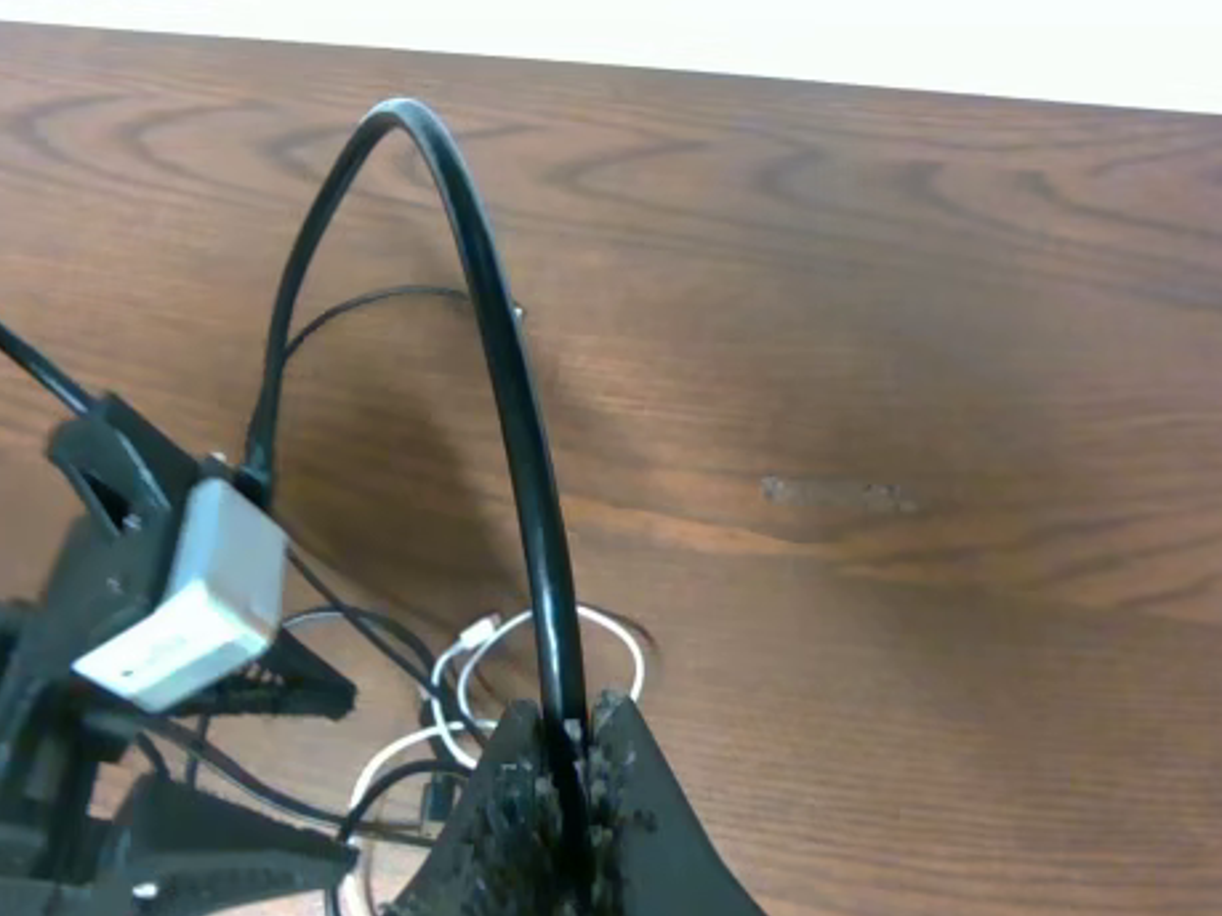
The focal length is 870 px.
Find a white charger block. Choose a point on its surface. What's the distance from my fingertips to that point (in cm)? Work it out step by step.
Where the fingertips would meet: pixel (549, 787), depth ≈ 9.5 cm
White charger block: pixel (206, 632), depth ≈ 19.3 cm
Ahead = object depth - fingertip depth = 19.3 - 9.5 = 9.8 cm
Right of the fingertips ≈ -7.7 cm
Down from the fingertips ≈ 0.1 cm
Straight-line distance = √(ahead² + right² + down²) = √(9.8² + (-7.7)² + 0.1²) = 12.5 cm
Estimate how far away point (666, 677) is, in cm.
44.6
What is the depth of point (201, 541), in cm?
19.5
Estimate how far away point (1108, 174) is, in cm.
55.5
